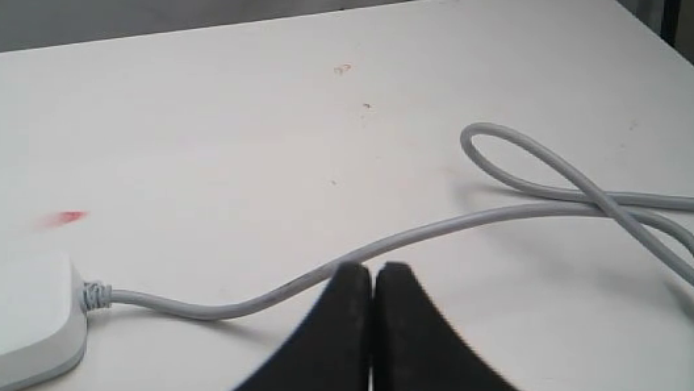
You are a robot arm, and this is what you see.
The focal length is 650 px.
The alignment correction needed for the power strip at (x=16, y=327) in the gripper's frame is 16.7 cm to the left and 11.3 cm down.
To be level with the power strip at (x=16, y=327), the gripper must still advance 16.9 cm.
